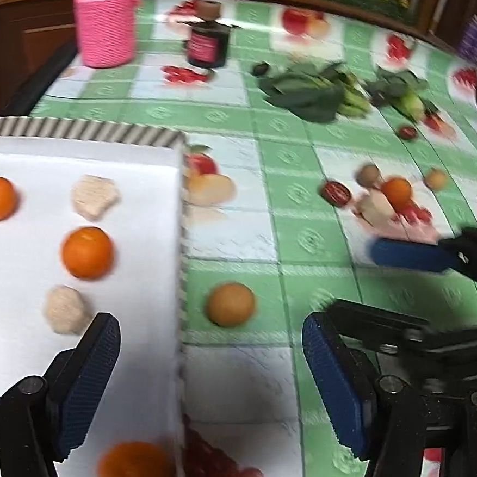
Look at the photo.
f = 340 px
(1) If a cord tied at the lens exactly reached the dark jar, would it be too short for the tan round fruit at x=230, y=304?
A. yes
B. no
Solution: B
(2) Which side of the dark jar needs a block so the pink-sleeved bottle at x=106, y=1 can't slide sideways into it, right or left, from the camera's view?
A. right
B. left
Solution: B
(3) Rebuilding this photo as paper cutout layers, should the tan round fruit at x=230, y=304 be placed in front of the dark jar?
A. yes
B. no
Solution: A
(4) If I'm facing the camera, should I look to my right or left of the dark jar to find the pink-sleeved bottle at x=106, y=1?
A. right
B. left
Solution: A
